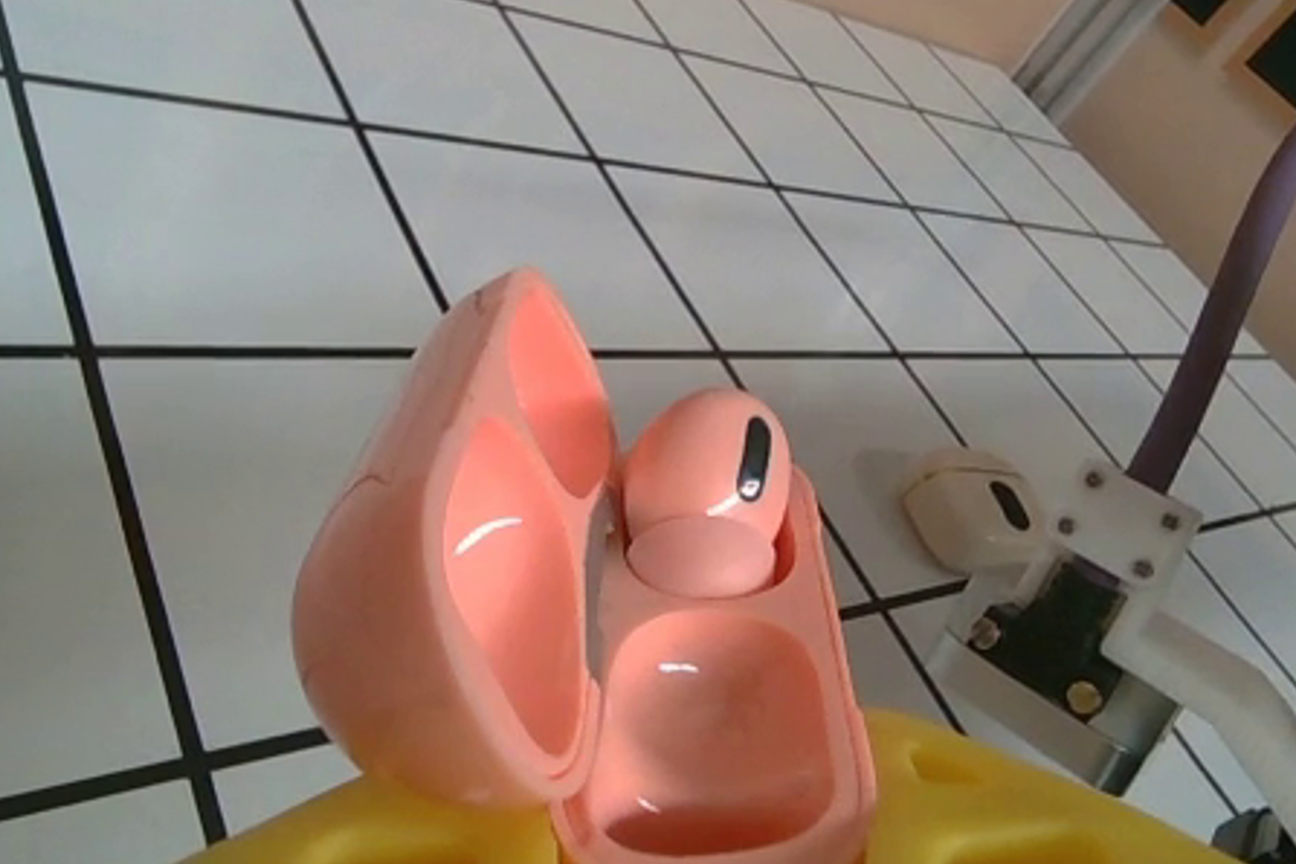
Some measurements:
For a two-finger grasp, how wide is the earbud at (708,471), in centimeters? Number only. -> 1.4
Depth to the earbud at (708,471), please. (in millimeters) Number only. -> 97
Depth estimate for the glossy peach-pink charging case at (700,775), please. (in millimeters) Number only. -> 77
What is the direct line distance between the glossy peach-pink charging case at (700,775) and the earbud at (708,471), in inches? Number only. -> 1.1
